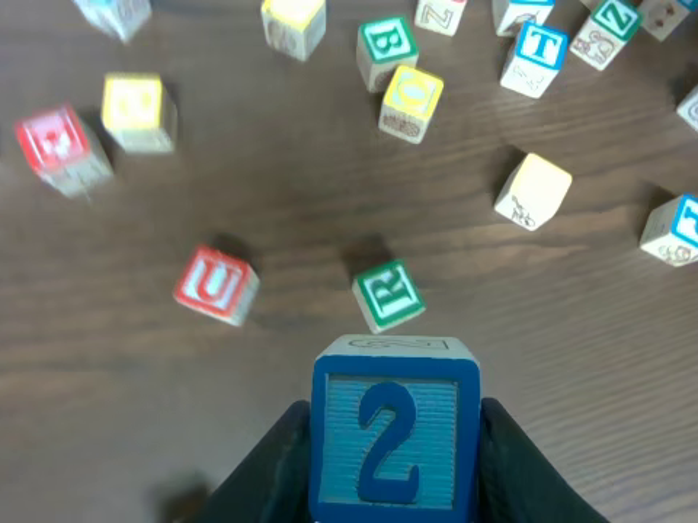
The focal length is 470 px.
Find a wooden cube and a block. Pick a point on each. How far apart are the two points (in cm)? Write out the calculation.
Wooden cube: at (66, 157), depth ≈ 24.6 cm
Block: at (396, 416), depth ≈ 8.1 cm
Gap across the image ≈ 18.8 cm
Depth gap = 24.6 − 8.1 = 16.5 cm
Total distance = √(gap across the image² + depth gap²) = √(18.8² + 16.5²) = 25.0 cm
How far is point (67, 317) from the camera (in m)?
0.26
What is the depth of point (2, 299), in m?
0.25
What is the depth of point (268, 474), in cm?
6.6
